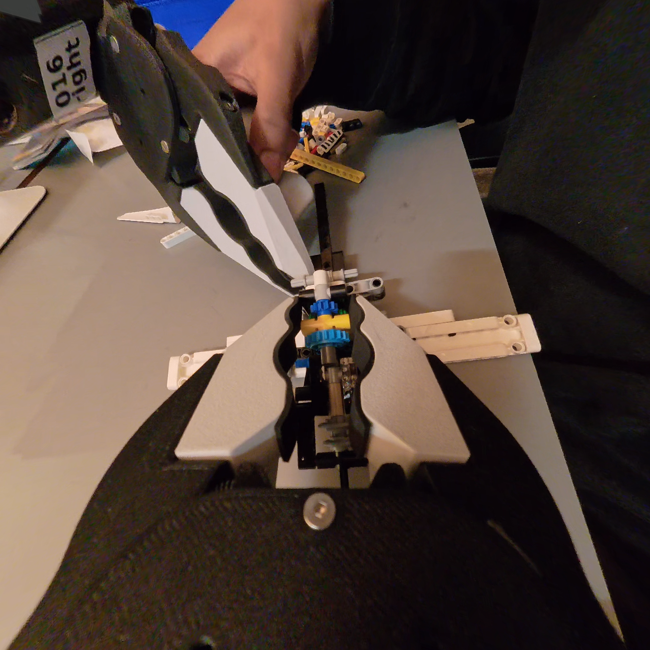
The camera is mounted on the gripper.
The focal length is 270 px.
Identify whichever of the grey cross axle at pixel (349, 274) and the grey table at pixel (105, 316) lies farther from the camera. the grey table
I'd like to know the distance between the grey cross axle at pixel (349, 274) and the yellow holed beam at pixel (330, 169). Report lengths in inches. 7.0 inches
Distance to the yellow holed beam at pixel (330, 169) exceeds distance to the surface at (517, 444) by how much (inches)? 8.3 inches
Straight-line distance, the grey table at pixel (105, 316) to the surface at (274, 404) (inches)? 9.6 inches
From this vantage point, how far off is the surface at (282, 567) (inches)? 1.7 inches
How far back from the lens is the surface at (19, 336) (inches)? 9.6 inches
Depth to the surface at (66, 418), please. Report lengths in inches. 7.7 inches
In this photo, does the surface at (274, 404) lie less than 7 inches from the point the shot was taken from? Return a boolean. true
